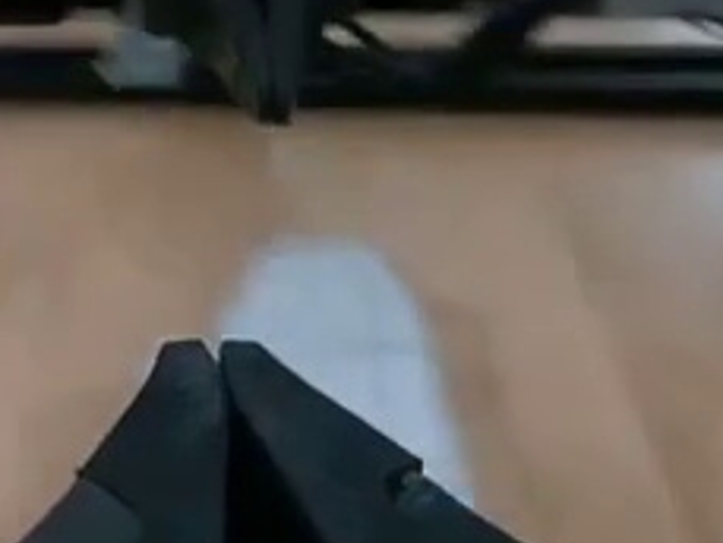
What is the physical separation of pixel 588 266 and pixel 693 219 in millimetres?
76

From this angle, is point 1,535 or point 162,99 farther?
point 162,99

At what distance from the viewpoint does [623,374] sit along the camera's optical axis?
17.02 inches

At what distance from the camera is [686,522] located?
36.7 centimetres

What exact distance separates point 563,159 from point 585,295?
0.136 metres

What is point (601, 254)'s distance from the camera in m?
0.509

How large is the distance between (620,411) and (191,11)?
226 mm

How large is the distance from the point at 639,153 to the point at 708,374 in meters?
0.198

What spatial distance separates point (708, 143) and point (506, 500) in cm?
32.5

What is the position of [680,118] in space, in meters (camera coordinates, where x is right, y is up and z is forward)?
(0.180, 0.090, 0.648)

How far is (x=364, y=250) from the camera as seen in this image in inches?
19.61

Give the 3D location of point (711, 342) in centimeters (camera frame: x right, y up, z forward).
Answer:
(13.6, -2.8, 45.3)

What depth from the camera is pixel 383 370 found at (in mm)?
418

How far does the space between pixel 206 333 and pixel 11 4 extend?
165 millimetres

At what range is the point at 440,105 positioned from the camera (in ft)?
2.129

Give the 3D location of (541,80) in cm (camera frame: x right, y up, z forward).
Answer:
(10.5, 11.7, 65.6)

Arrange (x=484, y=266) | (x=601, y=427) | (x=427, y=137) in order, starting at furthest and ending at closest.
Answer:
(x=427, y=137) → (x=484, y=266) → (x=601, y=427)

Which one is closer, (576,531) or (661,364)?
(576,531)

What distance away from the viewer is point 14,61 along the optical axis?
63.9 centimetres

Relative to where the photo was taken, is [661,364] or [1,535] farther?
[661,364]

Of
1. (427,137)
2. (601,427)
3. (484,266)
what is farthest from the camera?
(427,137)

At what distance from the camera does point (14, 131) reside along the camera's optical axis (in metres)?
0.584

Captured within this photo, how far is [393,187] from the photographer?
55.4 cm
